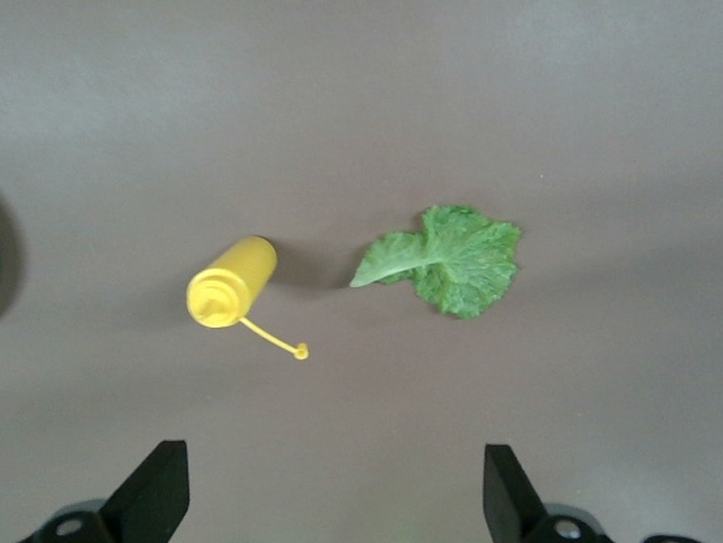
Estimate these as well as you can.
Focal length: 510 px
[request] Going left to right through the image, is the lettuce at 448,259 the first of the bottle at 230,283 and the lettuce at 448,259 you would count?
[reply] no
[request] Someone faces the lens and wants the lettuce at 448,259. Starting from the bottle at 230,283, which way should they reach, their right or left?
[reply] left
